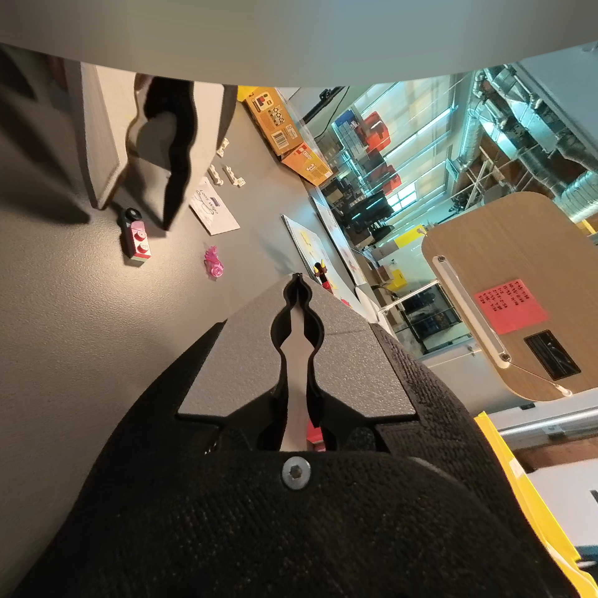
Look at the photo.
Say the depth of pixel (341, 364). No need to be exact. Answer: 8 cm.
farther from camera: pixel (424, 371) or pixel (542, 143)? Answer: Pixel (542, 143).
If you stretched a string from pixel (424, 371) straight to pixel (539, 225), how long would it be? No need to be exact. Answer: 56 cm.
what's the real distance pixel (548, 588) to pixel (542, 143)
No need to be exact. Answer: 449 cm.
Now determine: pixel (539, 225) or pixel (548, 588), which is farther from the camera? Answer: Pixel (539, 225).
